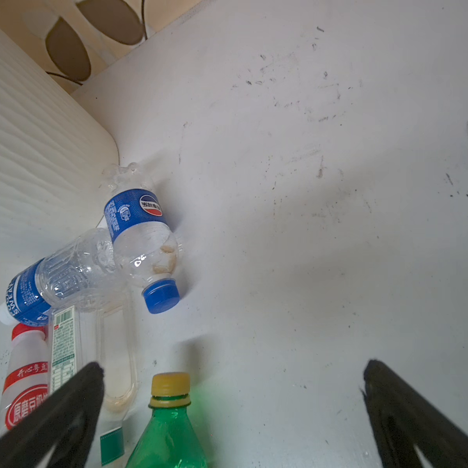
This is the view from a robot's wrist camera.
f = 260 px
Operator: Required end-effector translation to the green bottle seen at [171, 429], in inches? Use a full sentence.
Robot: From the current fingertip position, the green bottle seen at [171, 429] is reached by moving 1.8 inches to the left, 4.6 inches down and 1.8 inches forward.
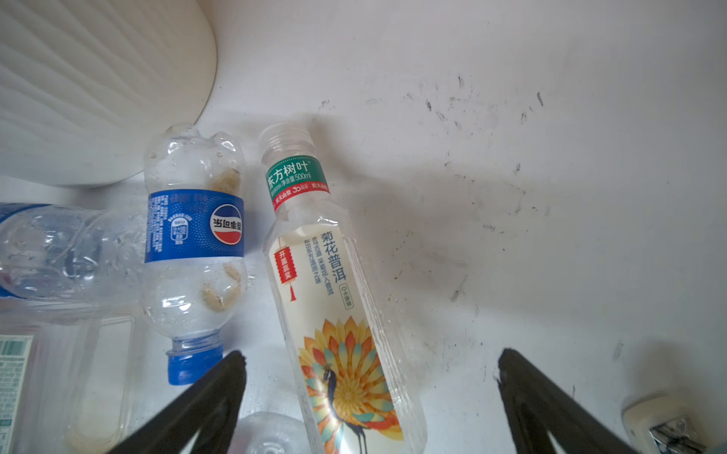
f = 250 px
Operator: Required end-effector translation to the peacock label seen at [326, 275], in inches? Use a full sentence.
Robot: From the current fingertip position, the peacock label seen at [326, 275] is reached by moving 1.0 inches to the left, 0.1 inches up and 2.0 inches forward.
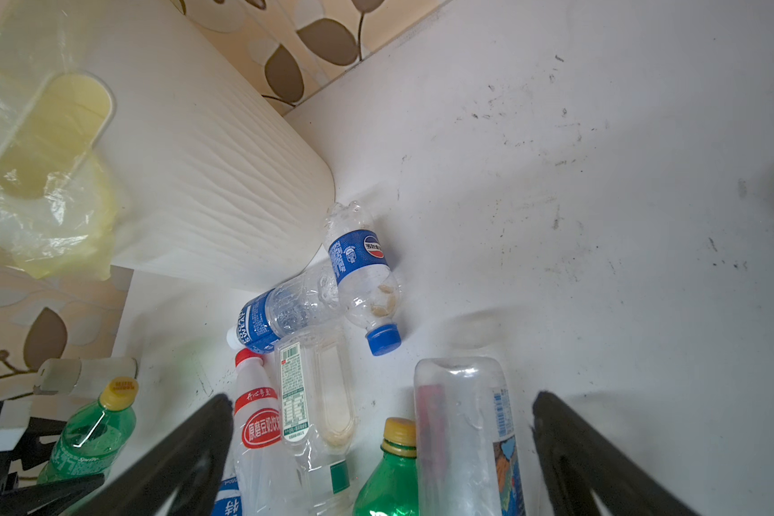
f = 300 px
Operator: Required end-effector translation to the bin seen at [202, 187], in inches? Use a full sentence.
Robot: From the current fingertip position, the bin seen at [202, 187] is reached by moving 6.3 inches to the left, 0.3 inches up and 7.7 inches forward.
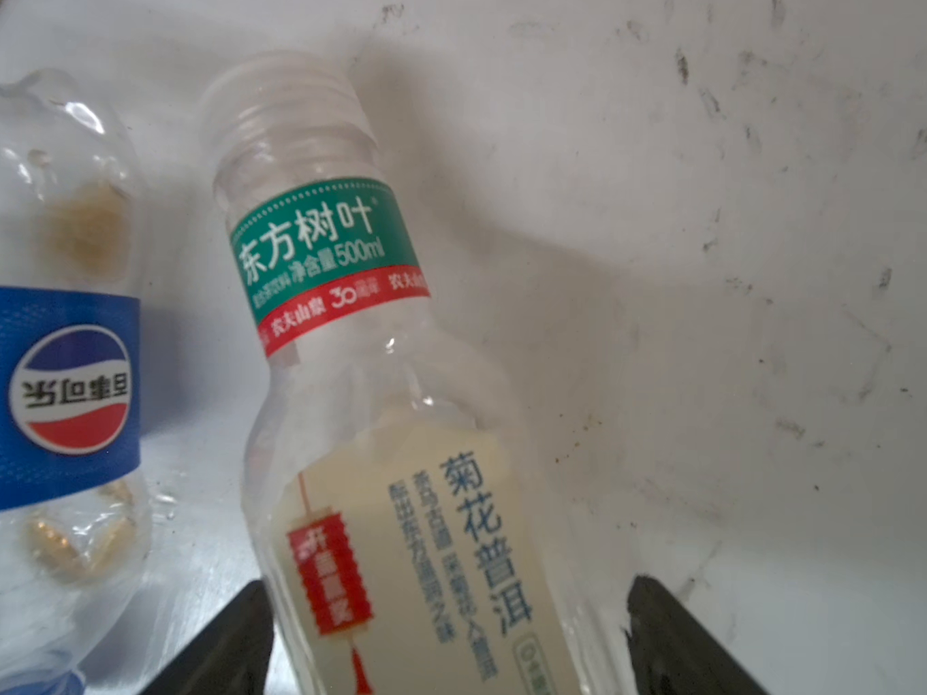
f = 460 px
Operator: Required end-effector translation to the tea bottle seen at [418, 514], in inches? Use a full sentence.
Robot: From the current fingertip position, the tea bottle seen at [418, 514] is reached by moving 0.2 inches to the left, 1.2 inches up and 0.3 inches back.
